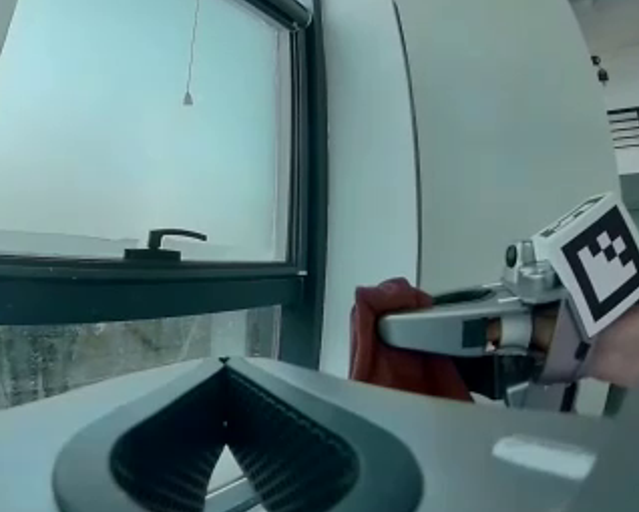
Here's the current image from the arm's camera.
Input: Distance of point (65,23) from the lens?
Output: About 11.3 in from the camera.
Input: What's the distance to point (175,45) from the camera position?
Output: Roughly 18.4 in from the viewpoint.
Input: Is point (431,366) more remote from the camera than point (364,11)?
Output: No.
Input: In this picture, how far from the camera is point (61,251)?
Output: The depth is 13.9 in.
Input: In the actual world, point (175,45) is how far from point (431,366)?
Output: Straight line: 25.7 in.
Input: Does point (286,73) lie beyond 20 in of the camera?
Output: Yes.
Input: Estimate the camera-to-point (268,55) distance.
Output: I'd estimate 26.9 in.
